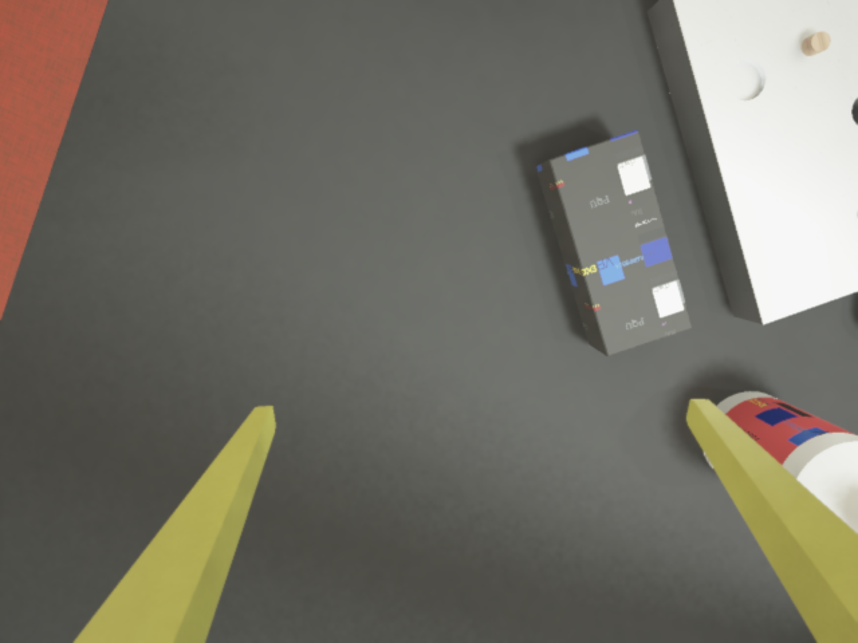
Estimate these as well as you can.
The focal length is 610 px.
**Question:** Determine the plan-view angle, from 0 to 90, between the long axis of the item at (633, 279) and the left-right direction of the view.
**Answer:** 71°

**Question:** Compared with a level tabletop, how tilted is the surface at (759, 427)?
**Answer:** 90°

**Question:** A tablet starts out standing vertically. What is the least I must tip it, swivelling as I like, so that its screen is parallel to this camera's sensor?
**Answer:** 81°

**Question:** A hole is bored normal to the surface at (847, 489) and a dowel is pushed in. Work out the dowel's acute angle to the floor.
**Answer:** 35°

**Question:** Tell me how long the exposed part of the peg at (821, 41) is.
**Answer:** 0.4 inches

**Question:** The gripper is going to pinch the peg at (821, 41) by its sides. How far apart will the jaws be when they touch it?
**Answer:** 0.5 inches

